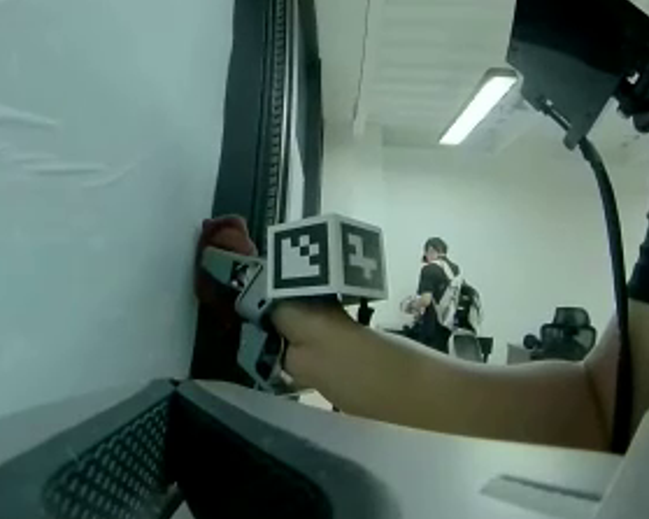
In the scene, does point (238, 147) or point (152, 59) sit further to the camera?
point (238, 147)

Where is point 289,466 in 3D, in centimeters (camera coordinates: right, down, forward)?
(-0.5, 4.3, 7.0)

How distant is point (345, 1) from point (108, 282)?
7.217 feet

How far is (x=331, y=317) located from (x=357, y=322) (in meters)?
0.023

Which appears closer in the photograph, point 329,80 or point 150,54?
point 150,54

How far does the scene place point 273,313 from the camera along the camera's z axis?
0.312 meters

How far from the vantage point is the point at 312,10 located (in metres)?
1.814

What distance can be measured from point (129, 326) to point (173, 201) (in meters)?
0.140

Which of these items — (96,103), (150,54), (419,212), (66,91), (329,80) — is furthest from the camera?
(419,212)

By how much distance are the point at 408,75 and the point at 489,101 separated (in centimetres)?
67.5

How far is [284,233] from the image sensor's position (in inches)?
12.08

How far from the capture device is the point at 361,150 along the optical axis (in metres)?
3.777

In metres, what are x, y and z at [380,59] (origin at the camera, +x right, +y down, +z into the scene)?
(0.507, -1.476, 2.551)

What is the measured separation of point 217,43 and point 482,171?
4.173 meters

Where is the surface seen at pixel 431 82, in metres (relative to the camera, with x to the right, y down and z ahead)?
(0.978, -1.432, 2.909)

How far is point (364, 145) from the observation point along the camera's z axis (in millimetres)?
3794

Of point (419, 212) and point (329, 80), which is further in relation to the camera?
point (419, 212)

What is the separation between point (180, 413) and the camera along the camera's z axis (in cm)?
9.5

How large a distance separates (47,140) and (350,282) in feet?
0.773

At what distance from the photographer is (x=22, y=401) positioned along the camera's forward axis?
147 millimetres

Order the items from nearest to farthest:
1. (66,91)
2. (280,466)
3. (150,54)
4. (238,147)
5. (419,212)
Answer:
(280,466)
(66,91)
(150,54)
(238,147)
(419,212)

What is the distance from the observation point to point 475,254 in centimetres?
400.2

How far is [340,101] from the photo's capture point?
120.50 inches
